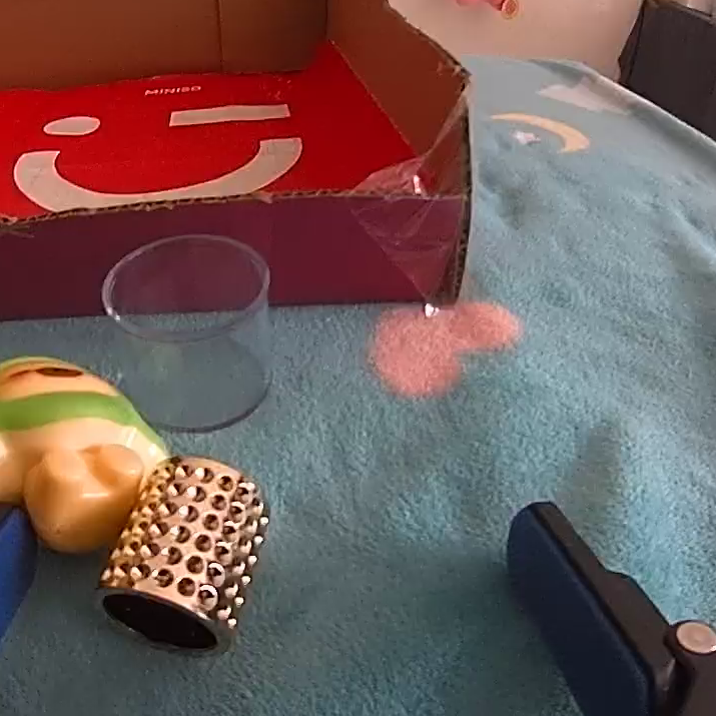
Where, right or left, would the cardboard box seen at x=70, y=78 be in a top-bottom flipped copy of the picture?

left

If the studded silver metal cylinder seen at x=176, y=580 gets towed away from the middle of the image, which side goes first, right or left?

left

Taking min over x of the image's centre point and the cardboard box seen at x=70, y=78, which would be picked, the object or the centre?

the object

